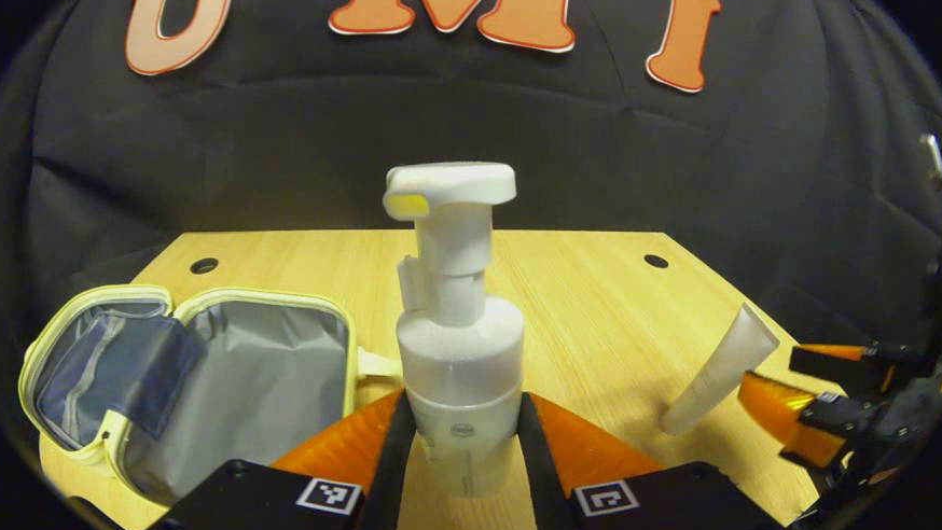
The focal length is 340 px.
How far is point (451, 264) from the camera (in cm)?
9.4
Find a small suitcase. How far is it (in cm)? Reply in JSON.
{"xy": [210, 379], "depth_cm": 29.0}
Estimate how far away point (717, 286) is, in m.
0.55
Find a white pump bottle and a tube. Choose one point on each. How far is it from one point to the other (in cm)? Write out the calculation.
White pump bottle: at (462, 335), depth ≈ 10.2 cm
Tube: at (719, 370), depth ≈ 22.3 cm
Offset across the image ≈ 23.4 cm
Depth offset = 22.3 − 10.2 = 12.1 cm
Distance = √(offset across the image² + depth offset²) = √(23.4² + 12.1²) = 26.3 cm
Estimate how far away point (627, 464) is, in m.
0.08
